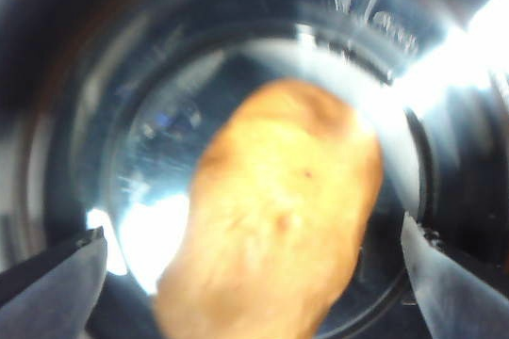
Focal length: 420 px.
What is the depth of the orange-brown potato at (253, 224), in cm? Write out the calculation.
Physical size ≈ 4.9 cm
Opposite edges: (190, 204), (358, 258)
Apparent size = √((358 − 190)² + (258 − 204)²) = 176 px
Depth = focal length × physical size / apparent size = 420 × 4.9 / 176 = 11.7 cm
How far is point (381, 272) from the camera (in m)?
0.169
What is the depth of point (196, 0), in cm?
16.3
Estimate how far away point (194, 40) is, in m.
0.174
